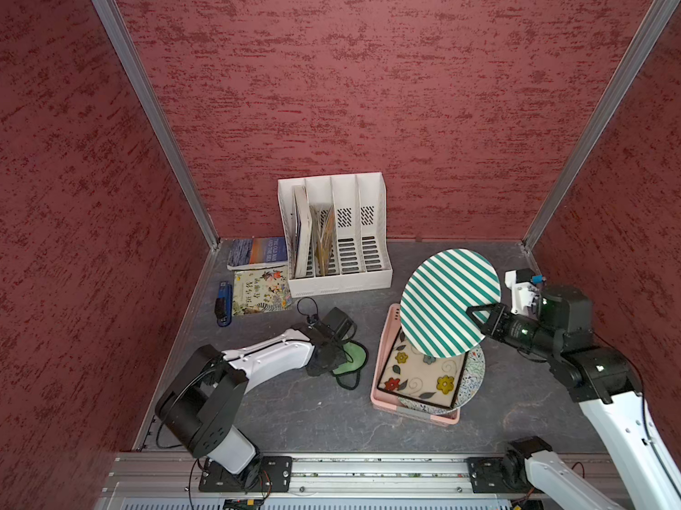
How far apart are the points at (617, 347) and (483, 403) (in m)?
0.374
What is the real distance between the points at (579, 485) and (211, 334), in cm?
93.3
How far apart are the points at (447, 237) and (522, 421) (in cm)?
66.7
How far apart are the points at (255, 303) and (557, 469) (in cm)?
86.1
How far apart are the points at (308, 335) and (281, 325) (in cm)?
39.1
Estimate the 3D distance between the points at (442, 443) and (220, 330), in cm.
69.1
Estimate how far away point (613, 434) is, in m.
0.433
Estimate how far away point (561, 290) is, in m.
0.524
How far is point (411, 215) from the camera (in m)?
1.187
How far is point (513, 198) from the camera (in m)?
1.127
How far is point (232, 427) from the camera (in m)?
0.485
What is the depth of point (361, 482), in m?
0.751
